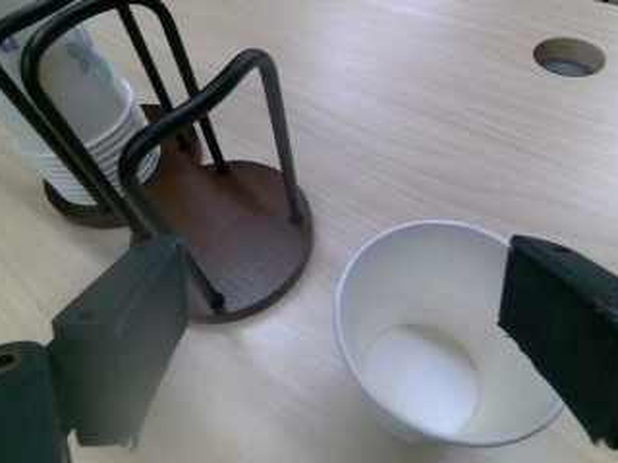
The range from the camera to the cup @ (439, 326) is 21 centimeters.
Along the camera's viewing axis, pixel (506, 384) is 17 centimeters out.
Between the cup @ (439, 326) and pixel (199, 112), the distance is 15 centimeters.
